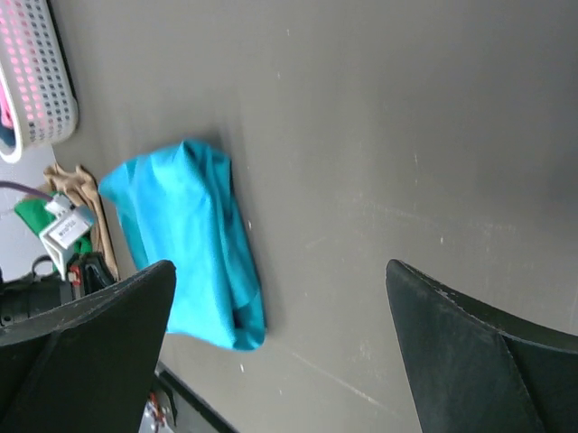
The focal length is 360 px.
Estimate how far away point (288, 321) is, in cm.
31.5
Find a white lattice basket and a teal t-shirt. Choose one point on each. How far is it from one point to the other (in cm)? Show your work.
White lattice basket: at (41, 86), depth ≈ 47.7 cm
Teal t-shirt: at (185, 240), depth ≈ 32.0 cm
Offset across the image ≈ 31.7 cm
Depth offset = 47.7 − 32.0 = 15.7 cm
Distance = √(offset across the image² + depth offset²) = √(31.7² + 15.7²) = 35.4 cm
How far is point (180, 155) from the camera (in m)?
0.29
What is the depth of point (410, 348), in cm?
12.0
